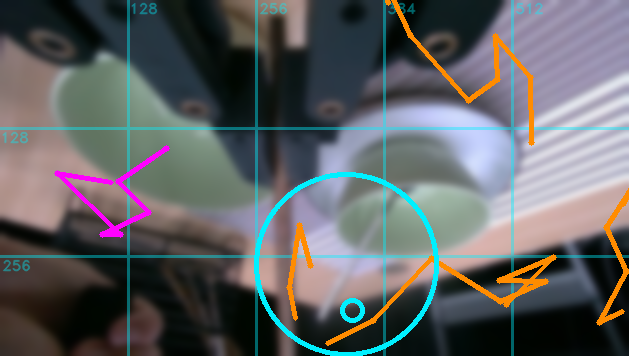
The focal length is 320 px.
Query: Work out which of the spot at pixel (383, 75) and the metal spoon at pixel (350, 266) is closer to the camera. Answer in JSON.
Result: {"answer": "spot at pixel (383, 75)"}
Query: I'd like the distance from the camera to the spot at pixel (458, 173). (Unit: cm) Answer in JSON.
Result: {"answer_cm": 23.0}
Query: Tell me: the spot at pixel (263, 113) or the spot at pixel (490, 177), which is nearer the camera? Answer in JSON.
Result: {"answer": "spot at pixel (263, 113)"}
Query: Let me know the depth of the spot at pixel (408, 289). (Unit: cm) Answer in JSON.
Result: {"answer_cm": 227.2}
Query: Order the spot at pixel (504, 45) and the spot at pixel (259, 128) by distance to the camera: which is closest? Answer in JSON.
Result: {"answer": "spot at pixel (259, 128)"}
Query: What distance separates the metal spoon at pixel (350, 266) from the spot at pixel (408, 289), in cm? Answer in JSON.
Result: {"answer_cm": 219.4}
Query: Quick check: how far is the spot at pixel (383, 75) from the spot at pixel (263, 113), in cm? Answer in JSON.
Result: {"answer_cm": 17.0}
